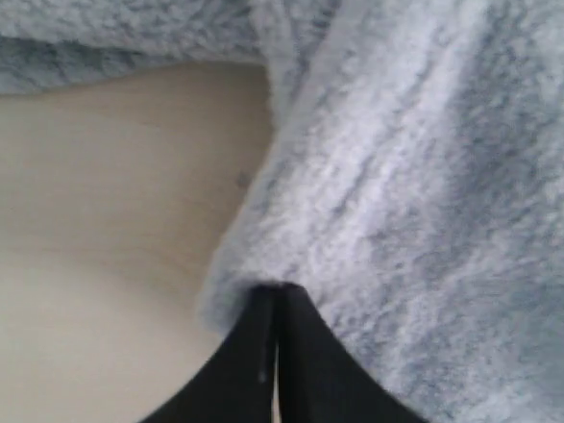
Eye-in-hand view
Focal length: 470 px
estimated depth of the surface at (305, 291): 5 inches
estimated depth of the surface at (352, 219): 5 inches
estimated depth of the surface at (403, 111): 4 inches
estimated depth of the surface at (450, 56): 4 inches
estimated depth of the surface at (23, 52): 5 inches
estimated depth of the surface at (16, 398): 6 inches
